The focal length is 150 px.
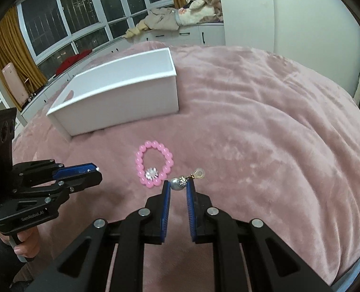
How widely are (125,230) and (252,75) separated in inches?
14.79

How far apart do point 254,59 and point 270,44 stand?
2.307 feet

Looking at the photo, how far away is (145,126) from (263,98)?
246 mm

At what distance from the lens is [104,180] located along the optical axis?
213 millimetres

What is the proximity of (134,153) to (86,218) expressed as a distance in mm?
141

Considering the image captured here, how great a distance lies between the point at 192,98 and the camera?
29.7 centimetres

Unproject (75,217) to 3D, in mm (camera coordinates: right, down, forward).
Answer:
(-176, 122, 177)

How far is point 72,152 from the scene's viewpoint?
264 mm

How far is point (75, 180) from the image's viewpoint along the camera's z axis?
0.12 m

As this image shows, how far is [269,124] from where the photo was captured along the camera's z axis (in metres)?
0.21

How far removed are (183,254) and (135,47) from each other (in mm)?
809

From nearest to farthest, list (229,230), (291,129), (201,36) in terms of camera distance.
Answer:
1. (229,230)
2. (291,129)
3. (201,36)

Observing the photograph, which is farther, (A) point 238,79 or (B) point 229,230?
(A) point 238,79

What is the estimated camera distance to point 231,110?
24.4cm

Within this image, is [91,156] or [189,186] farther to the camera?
[91,156]

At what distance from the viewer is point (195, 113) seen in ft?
0.86

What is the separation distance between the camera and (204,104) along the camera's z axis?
0.897ft

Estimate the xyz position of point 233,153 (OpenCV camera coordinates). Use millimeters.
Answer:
(76, 11, 196)

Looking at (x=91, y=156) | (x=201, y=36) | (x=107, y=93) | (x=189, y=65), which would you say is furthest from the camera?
(x=201, y=36)

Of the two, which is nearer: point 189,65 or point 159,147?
point 159,147

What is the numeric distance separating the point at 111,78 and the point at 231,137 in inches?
13.69

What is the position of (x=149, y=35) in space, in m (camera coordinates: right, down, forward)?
(-0.388, -1.408, 1.417)

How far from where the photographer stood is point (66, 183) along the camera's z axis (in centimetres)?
11.0
